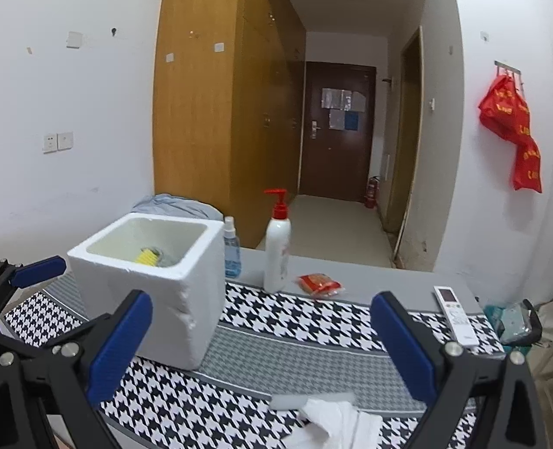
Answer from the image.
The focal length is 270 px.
What is the direct line distance between the white remote control at x=455, y=314 and the red snack packet at x=318, y=283 (cm)? Number only.

29.0

In the actual world, the white foam block at x=310, y=401 is how far from the white polystyrene box at x=169, y=303 (cm)? Number only.

20.4

Please give distance of the yellow sponge at x=147, y=256 from the blue spray bottle at x=232, y=249. Report lengths in cm. Number only.

21.7

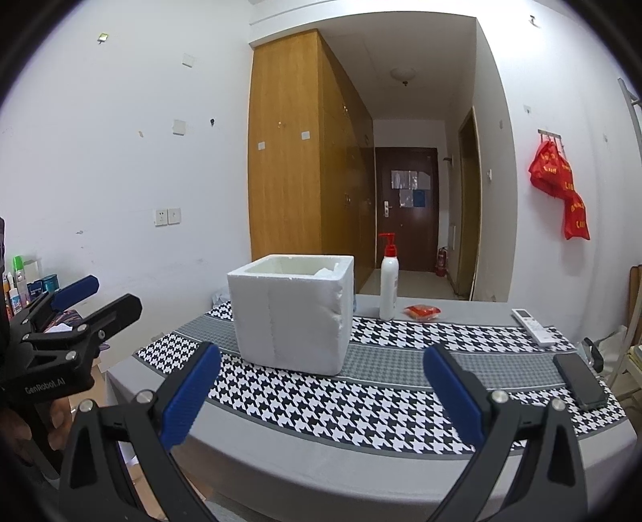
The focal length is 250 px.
What is the direct line distance between the pump bottle at x=388, y=287 and the spot at pixel x=232, y=325 (cm)? Number only.

37.2

In the actual world, the table at x=321, y=454 is how far from the spot at pixel x=250, y=161 (cm)? Number only.

189.6

Please give distance of the spot at pixel x=360, y=272 from the spot at pixel x=231, y=294. Report lengths in cm. Number only.

270.6

